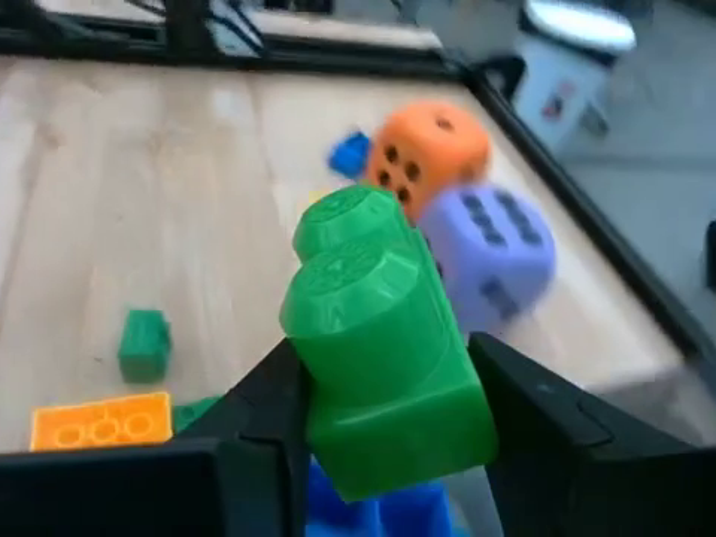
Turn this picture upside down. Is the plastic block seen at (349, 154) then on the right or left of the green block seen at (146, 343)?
left
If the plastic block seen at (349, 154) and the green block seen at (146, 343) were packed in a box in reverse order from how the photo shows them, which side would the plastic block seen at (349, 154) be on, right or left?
left
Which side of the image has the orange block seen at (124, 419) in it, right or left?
left
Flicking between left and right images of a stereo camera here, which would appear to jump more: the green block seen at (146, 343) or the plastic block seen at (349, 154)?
the green block
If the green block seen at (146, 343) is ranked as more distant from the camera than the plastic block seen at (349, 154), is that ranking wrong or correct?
wrong
